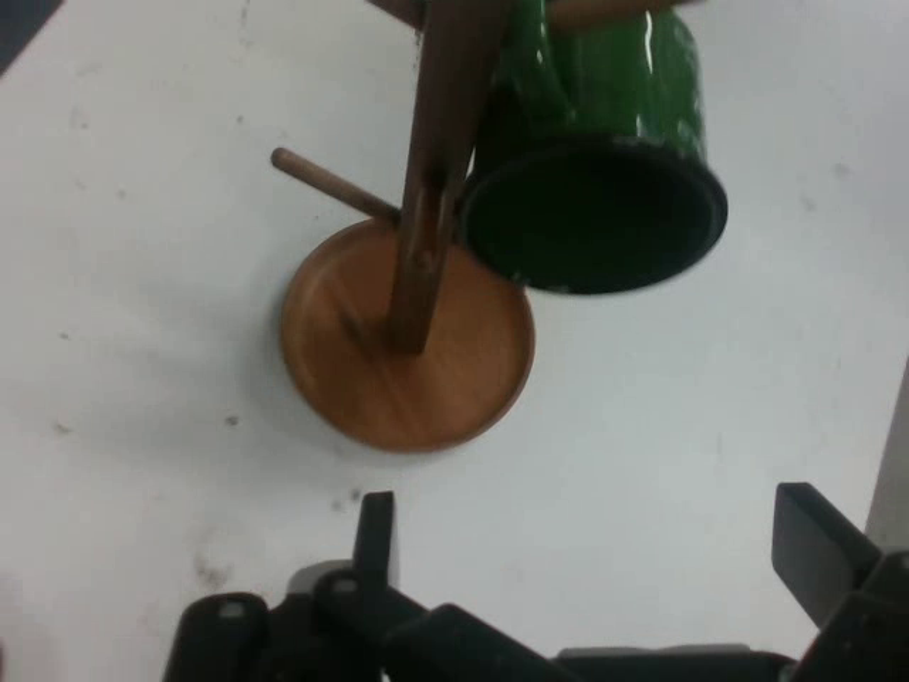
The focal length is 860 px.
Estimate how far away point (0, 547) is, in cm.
45.8
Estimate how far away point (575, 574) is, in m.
0.484
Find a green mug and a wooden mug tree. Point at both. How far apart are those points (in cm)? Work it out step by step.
Green mug: at (597, 171), depth ≈ 33.3 cm
Wooden mug tree: at (433, 185), depth ≈ 32.0 cm
Gap in the image plane ≈ 6.3 cm
Depth gap = 33.3 - 32.0 = 1.3 cm
Straight-line distance = sqrt(gap in the image plane^2 + depth gap^2) = sqrt(6.3^2 + 1.3^2) = 6.4 cm
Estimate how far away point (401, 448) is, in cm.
48.9
